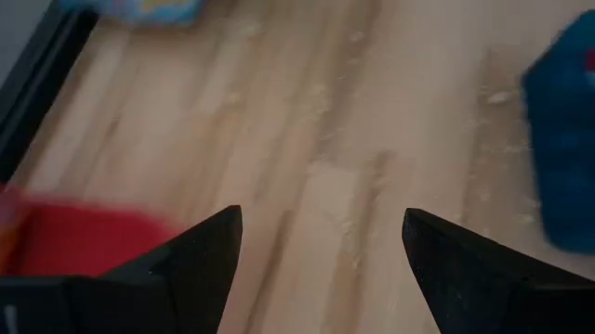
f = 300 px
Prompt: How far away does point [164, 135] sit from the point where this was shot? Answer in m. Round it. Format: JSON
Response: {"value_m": 0.27}

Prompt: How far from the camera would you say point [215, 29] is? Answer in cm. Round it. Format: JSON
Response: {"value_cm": 30}

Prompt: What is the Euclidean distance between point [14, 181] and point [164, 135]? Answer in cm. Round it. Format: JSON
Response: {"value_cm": 13}

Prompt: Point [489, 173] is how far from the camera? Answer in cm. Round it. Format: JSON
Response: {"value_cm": 26}

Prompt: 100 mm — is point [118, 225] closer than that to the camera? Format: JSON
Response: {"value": false}

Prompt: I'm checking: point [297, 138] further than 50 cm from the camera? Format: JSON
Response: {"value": false}

